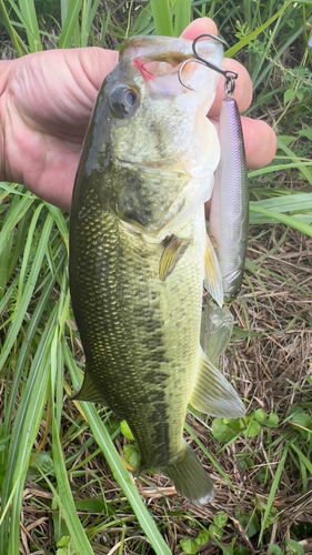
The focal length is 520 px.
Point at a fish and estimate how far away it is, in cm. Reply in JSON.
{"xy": [149, 253], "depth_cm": 22.3}
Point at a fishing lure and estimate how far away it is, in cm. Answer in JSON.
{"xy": [228, 188], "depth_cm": 24.1}
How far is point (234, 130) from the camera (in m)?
0.228
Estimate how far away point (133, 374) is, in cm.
24.1
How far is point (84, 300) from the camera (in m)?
0.237
